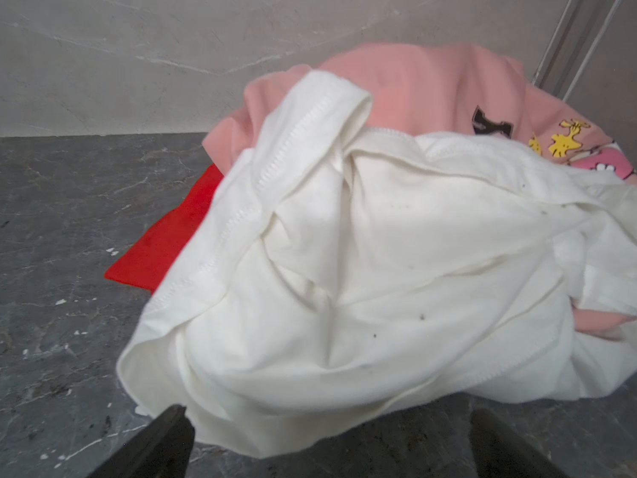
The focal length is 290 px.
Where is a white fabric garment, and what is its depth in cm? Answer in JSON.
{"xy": [379, 273], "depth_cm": 12.2}
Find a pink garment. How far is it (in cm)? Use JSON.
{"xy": [456, 87], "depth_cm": 21.2}
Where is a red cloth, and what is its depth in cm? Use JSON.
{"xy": [141, 268], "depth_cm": 20.5}
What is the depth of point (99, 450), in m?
0.163
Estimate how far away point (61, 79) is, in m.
0.383
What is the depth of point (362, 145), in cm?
13.2
